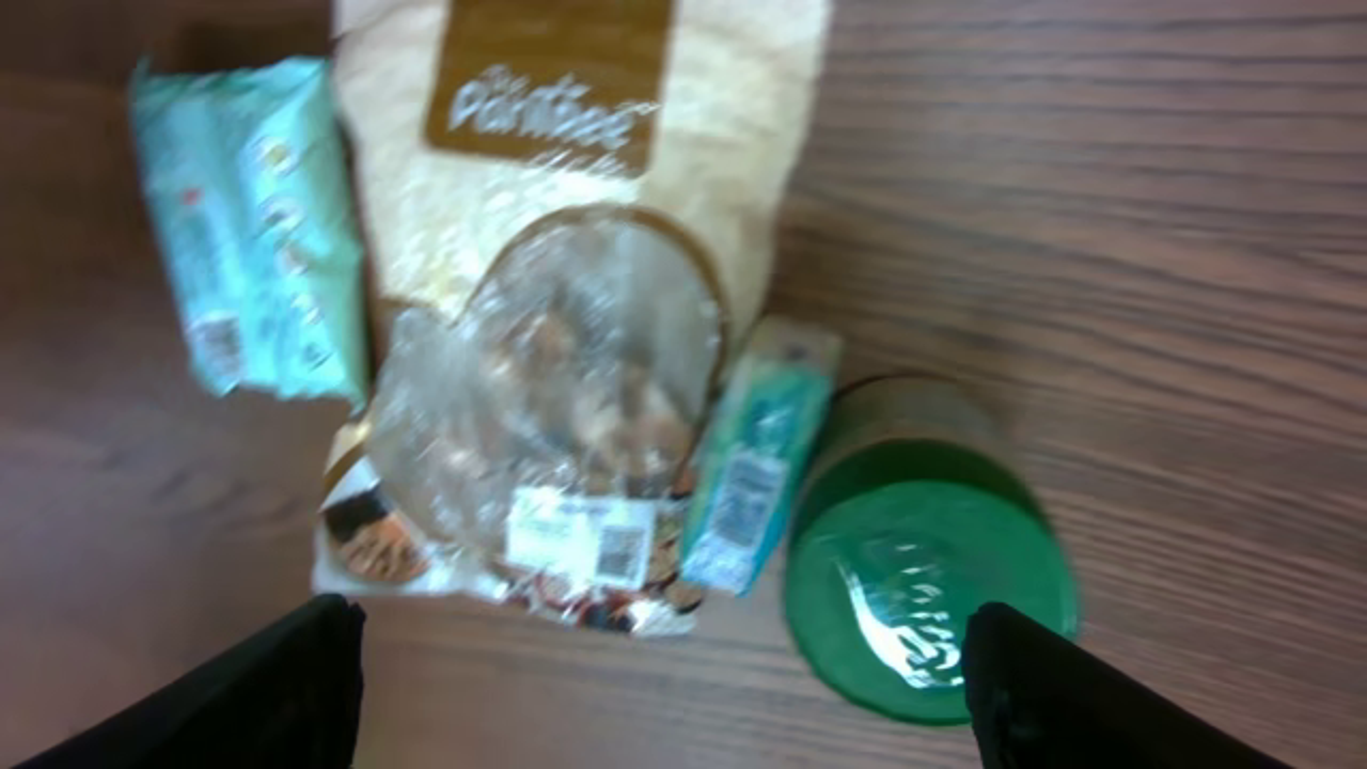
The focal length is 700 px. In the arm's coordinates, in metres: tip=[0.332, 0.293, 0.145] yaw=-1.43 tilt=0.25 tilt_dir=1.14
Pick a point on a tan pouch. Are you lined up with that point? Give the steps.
Tan pouch: pixel (582, 107)
Going straight down, the gripper lands at: (756, 405)
Error right in the picture ≈ -0.057 m
Error up in the picture ≈ 0.079 m
Picture right, in the arm's axes = (cos(yaw), sin(yaw)) = (cos(-1.43), sin(-1.43)) = (0.140, -0.990)
Picture up, in the arm's axes = (-sin(yaw), cos(yaw)) = (0.990, 0.140)
Move = error right × picture right + error up × picture up = -0.057 × (0.140, -0.990) + 0.079 × (0.990, 0.140) = (0.070, 0.067) m
New position = tip + move = (0.332, 0.293) + (0.070, 0.067) = (0.402, 0.360) m
Length of the move = √(0.070² + 0.067²) = 0.097 m
Lined up (within 0.02 m)? 0.097 ≥ 0.02, so no
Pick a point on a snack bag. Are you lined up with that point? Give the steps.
Snack bag: pixel (560, 436)
Going straight down, the gripper lands at: (756, 405)
Error right in the picture ≈ -0.067 m
Error up in the picture ≈ -0.025 m
Picture right, in the arm's axes = (cos(yaw), sin(yaw)) = (cos(-1.43), sin(-1.43)) = (0.140, -0.990)
Picture up, in the arm's axes = (-sin(yaw), cos(yaw)) = (0.990, 0.140)
Move = error right × picture right + error up × picture up = -0.067 × (0.140, -0.990) + (-0.025) × (0.990, 0.140) = (-0.034, 0.063) m
New position = tip + move = (0.332, 0.293) + (-0.034, 0.063) = (0.298, 0.356) m
Length of the move = √((-0.034)² + 0.063²) = 0.072 m
Lined up (within 0.02 m)? 0.072 ≥ 0.02, so no
